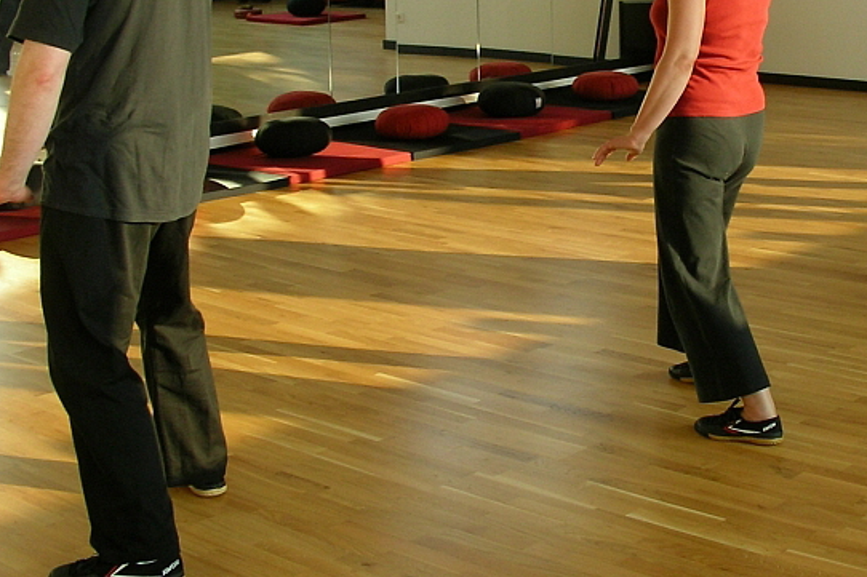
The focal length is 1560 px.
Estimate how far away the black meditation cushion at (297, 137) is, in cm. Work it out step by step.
Edge pixels: (254, 140), (331, 134)
Real size ≈ 34.5 cm
Size in the image = sqrt((331 - 254)^2 + (140 - 134)^2) = 77 px
Depth = focal length * real size / size in the image = 1560 * 34.5 / 77 = 699.0 cm
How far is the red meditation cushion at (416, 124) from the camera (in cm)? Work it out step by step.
Edge pixels: (374, 122), (450, 122)
Real size ≈ 35.8 cm
Size in the image = 450 - 374 = 76 px
Depth = focal length * real size / size in the image = 1560 * 35.8 / 76 = 734.8 cm
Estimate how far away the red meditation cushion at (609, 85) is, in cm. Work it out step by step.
Edge pixels: (571, 85), (638, 85)
Real size ≈ 37.4 cm
Size in the image = 638 - 571 = 67 px
Depth = focal length * real size / size in the image = 1560 * 37.4 / 67 = 870.8 cm
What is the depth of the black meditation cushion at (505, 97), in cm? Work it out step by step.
Edge pixels: (477, 99), (543, 99)
Real size ≈ 34.5 cm
Size in the image = 543 - 477 = 66 px
Depth = focal length * real size / size in the image = 1560 * 34.5 / 66 = 815.5 cm
